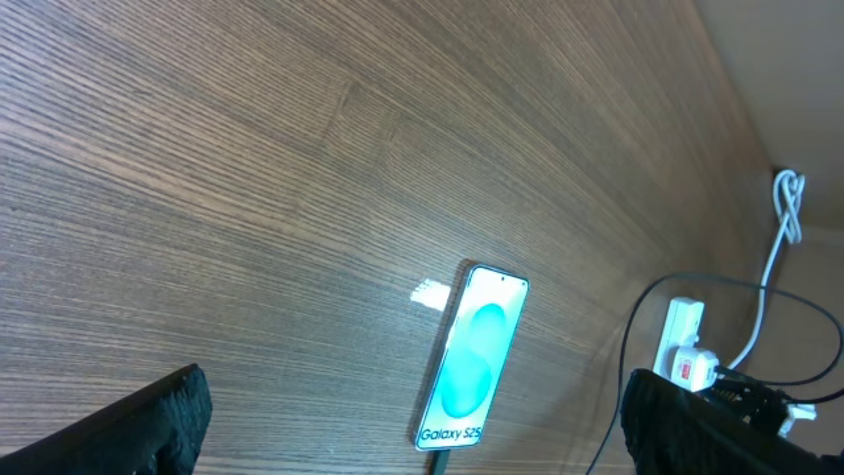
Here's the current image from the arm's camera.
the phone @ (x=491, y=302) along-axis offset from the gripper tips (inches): 8.1
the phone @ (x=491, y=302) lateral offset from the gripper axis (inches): right 2.1
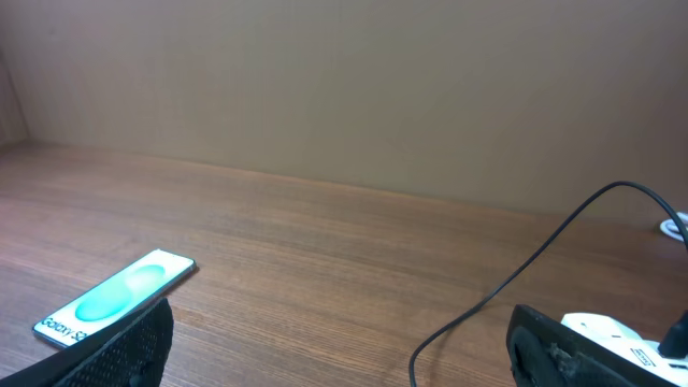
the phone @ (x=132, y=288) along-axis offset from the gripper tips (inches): 8.6
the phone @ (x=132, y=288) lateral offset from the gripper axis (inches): left 8.7
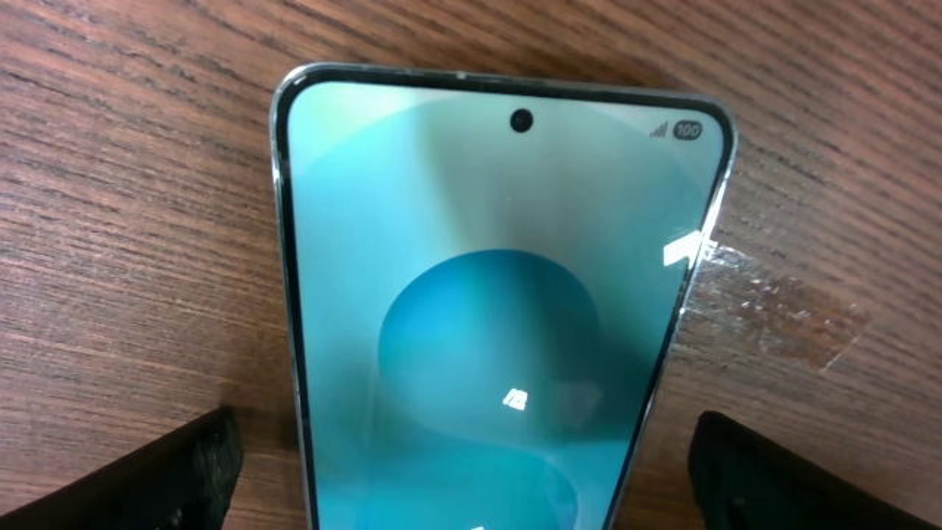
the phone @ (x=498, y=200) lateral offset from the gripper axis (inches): right 0.2
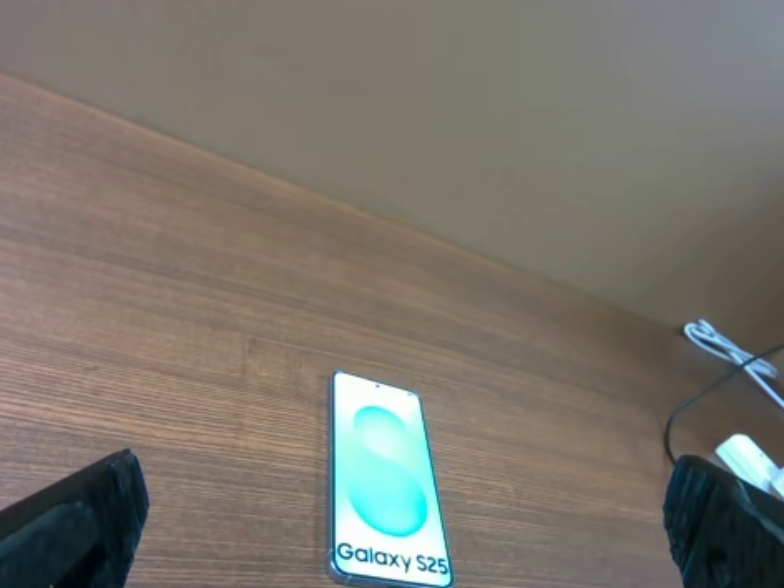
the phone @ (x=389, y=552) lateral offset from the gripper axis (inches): left 0.5
